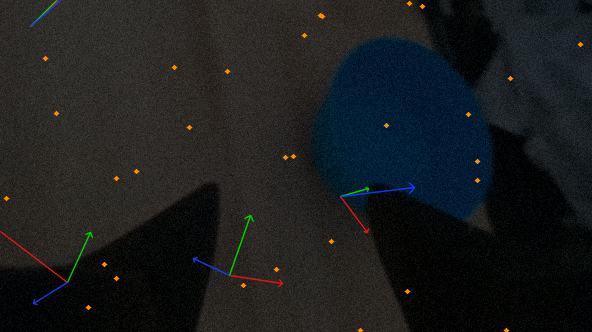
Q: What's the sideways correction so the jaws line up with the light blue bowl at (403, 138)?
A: Right: 9.0 cm
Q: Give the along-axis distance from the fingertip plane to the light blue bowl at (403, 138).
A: 14.3 cm
